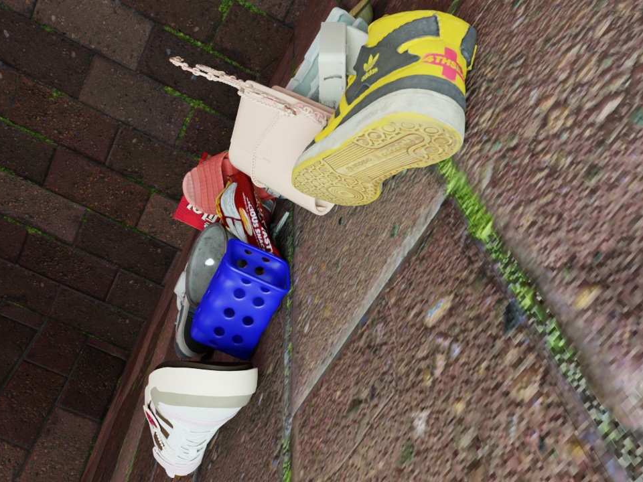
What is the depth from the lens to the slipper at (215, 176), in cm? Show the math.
Opposite edges: (182, 180), (273, 198)
Real size across the line of sight ≈ 15.4 cm
Size in pixels = √((273 - 182)² + (198 - 180)²) = 93 px
Focal length ≈ 610 px
Depth = focal length · real size / size in pixels = 610 · 15.4 / 93 = 101.0 cm
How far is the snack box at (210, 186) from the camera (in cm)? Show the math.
Opposite edges: (228, 159), (173, 217)
Real size across the line of sight ≈ 15.1 cm
Size in pixels = √((228 - 173)² + (217 - 159)²) = 80 px
Depth = focal length · real size / size in pixels = 610 · 15.1 / 80 = 115.1 cm
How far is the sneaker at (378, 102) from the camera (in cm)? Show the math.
Opposite edges: (452, 14), (349, 206)
Real size across the line of sight ≈ 18.9 cm
Size in pixels = √((452 - 349)² + (206 - 14)²) = 218 px
Depth = focal length · real size / size in pixels = 610 · 18.9 / 218 = 52.9 cm
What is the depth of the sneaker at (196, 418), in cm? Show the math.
Opposite edges: (183, 360), (183, 476)
Real size across the line of sight ≈ 13.5 cm
Size in pixels = 476 - 360 = 116 px
Depth = focal length · real size / size in pixels = 610 · 13.5 / 116 = 71.0 cm
